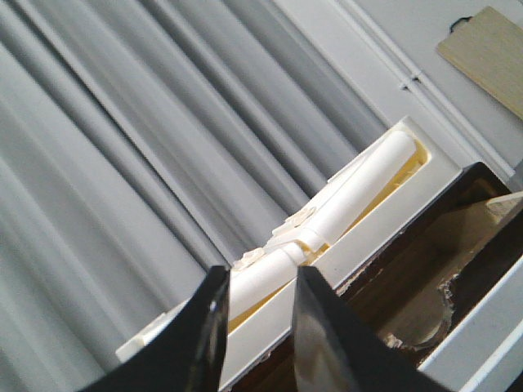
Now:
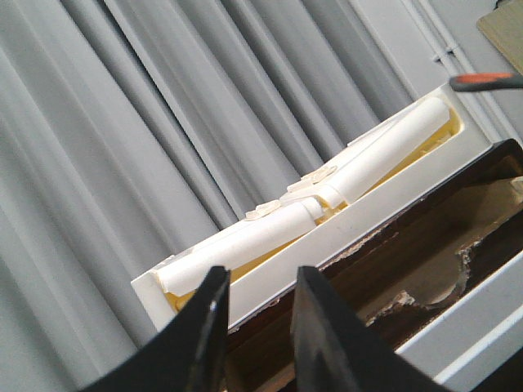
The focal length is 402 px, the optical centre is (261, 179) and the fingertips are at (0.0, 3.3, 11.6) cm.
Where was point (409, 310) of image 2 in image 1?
[397, 353]
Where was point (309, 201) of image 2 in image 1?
[290, 246]
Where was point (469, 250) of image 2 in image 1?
[449, 284]
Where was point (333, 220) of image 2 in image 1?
[317, 263]
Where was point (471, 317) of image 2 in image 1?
[461, 353]
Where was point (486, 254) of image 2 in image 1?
[467, 286]
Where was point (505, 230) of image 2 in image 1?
[482, 259]
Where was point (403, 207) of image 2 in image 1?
[384, 242]
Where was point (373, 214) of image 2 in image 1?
[356, 252]
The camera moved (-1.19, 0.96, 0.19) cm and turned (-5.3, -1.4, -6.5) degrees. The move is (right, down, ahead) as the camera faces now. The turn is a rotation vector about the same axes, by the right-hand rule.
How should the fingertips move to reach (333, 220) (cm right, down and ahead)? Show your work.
In image 1: (317, 263)
Lens distortion: small
Corrected for the turn = (317, 263) rotated by (5.3, 1.4, 6.5) degrees = (318, 231)
Disparity in x = 318 - 333 = -15 px
Pixels from centre = 318 - 261 = 57 px
Depth = (focal length × move right - pixels from centre × move ahead) / disparity = (402 × (-1.19) - 57 × 0.19) / (-15) = (-478.38 - 10.83) / (-15) = -489.21 / (-15) = 32.6 cm
Right of the camera = (x - centre x) × depth / focal length = (333 - 261) × 32.6 / 402 = 5.8 cm
Down from the camera = (y - centre y) × depth / focal length = (220 - 179) × 32.6 / 402 = 3.3 cm
Offset = (right, down, depth) - fingertips = (5.8, 3.3, 32.6) - (0.0, 3.3, 11.6) = (5.8, 0.0, 21.0) cm
If I closed now, would that point be between the fingertips? no
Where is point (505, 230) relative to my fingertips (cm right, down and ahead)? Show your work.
In image 1: (482, 259)
Lens distortion: small
Corrected for the turn = (482, 259) rotated by (5.3, 1.4, 6.5) degrees = (483, 247)
Disparity in x = 483 - 505 = -22 px
Pixels from centre = 483 - 261 = 222 px
Depth = (focal length × move right - pixels from centre × move ahead) / disparity = (402 × (-1.19) - 222 × 0.19) / (-22) = (-478.38 - 42.18) / (-22) = -520.56 / (-22) = 23.7 cm
Right of the camera ≈ 14.2 cm
Down from the camera ≈ 3.0 cm
Offset = (right, down, depth) - fingertips = (14.2, 3.0, 23.7) - (0.0, 3.3, 11.6) = (14.2, -0.3, 12.1) cm
If I closed now, would that point be between the fingertips? no
